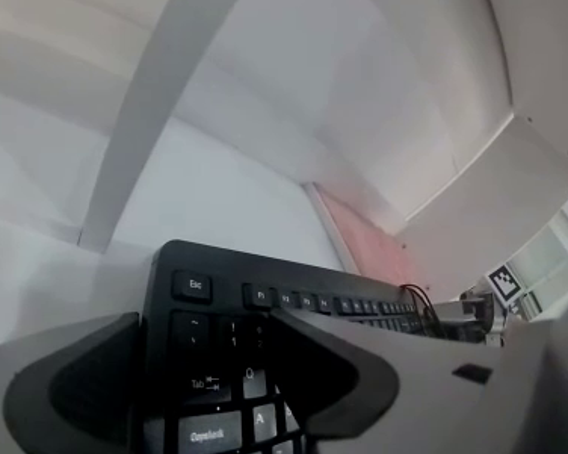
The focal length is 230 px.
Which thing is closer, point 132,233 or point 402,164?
point 132,233

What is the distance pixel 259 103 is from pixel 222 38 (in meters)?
0.099

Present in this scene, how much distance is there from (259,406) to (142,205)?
0.474 ft

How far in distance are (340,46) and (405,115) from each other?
21.1 cm

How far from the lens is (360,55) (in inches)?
11.95

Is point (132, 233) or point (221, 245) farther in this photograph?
point (221, 245)

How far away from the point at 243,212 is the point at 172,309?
0.499 ft

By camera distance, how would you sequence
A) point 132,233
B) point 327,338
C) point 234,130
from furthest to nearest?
point 234,130 > point 132,233 > point 327,338

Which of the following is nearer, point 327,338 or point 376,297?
point 327,338

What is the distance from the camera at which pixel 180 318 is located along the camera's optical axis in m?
0.092

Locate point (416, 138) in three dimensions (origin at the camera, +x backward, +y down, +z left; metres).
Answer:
(-0.470, -0.177, -0.291)

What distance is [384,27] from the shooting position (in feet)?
0.923

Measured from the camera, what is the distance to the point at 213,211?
0.655 feet

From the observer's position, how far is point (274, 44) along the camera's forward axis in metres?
0.248

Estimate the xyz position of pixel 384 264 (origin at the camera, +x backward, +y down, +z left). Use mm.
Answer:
(-440, 69, -189)

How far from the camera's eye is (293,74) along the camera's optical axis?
11.32 inches

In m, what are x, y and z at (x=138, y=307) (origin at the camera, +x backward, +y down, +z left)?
(-0.105, 0.047, 0.076)

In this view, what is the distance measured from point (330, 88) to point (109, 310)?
1.258ft

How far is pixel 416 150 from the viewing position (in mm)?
491

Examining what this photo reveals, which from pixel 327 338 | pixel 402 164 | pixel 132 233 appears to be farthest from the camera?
pixel 402 164

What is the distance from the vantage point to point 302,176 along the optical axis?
0.415 m

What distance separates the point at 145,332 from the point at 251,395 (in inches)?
2.25

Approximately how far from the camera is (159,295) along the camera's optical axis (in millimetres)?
90
